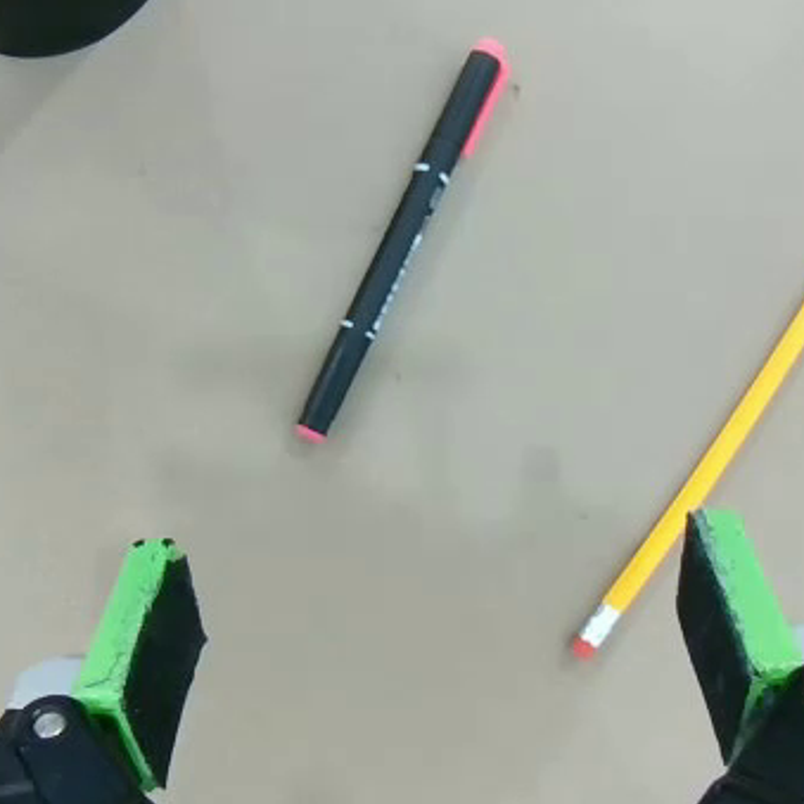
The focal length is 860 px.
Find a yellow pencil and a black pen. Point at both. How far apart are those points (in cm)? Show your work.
Yellow pencil: at (719, 454), depth: about 25.7 cm
Black pen: at (482, 79), depth: about 25.1 cm
Difference across the image: about 13.6 cm
Depth difference = 25.7 - 25.1 = 0.6 cm
Straight-line distance = sqrt(difference across the image^2 + depth difference^2) = sqrt(13.6^2 + 0.6^2) = 13.6 cm
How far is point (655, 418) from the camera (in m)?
0.258
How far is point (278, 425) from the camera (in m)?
0.243
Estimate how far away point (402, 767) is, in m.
0.239
